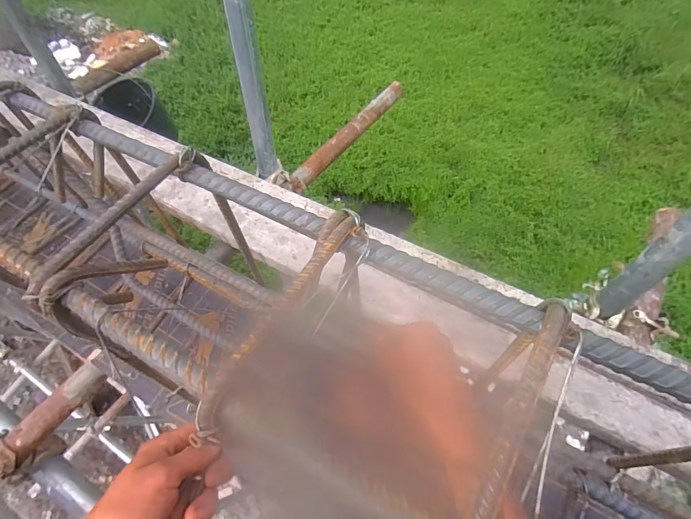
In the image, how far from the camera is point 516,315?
21.9cm

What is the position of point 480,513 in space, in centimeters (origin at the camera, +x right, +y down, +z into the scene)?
(5.7, 10.8, 15.8)

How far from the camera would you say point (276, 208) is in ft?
0.91

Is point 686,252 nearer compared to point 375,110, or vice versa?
point 686,252

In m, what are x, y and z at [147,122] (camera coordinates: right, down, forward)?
(-0.650, -0.448, 1.216)

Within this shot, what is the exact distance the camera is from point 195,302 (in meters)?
0.68

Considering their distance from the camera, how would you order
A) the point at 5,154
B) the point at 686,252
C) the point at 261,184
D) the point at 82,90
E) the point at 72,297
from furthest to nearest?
1. the point at 82,90
2. the point at 261,184
3. the point at 686,252
4. the point at 5,154
5. the point at 72,297

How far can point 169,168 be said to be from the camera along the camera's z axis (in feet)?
0.96

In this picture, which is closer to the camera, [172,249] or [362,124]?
[172,249]

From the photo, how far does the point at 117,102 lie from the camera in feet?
4.62

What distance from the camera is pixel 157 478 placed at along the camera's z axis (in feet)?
0.93

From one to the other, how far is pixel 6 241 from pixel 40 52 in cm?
103.3

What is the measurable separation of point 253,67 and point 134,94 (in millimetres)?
1018

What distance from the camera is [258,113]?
76.2 centimetres

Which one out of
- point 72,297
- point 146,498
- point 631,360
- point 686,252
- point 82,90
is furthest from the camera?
point 82,90

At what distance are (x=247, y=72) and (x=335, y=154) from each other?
0.32 meters

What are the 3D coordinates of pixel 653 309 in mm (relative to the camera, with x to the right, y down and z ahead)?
(554, 90, 668)

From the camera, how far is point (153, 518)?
0.27 meters

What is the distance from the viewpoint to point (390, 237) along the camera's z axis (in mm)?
712

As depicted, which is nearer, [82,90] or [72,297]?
[72,297]

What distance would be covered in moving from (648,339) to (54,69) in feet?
5.07

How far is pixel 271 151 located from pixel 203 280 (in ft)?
1.27

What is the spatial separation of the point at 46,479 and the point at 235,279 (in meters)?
0.53
